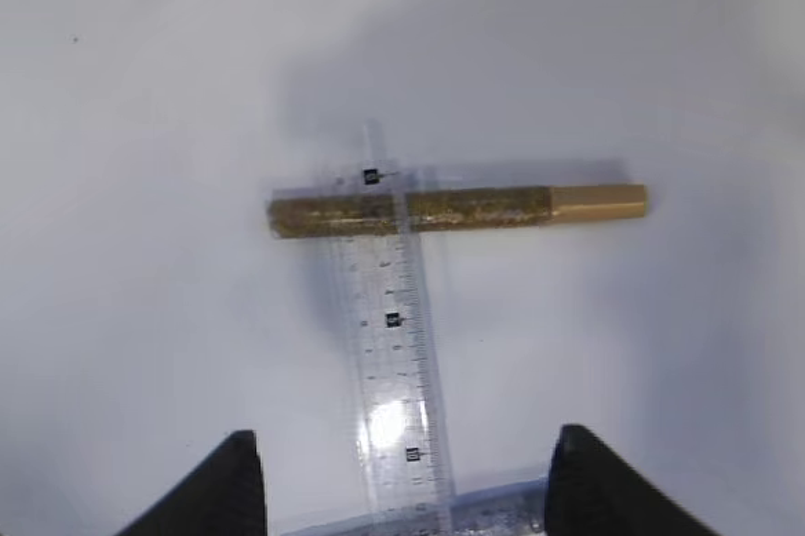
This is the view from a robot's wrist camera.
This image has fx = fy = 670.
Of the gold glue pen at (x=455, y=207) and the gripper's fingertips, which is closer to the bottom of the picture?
The gripper's fingertips.

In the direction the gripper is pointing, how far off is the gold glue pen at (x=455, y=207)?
Approximately 4.9in.

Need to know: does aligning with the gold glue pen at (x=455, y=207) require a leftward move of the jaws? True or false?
false

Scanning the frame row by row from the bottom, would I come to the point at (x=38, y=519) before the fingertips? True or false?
True.

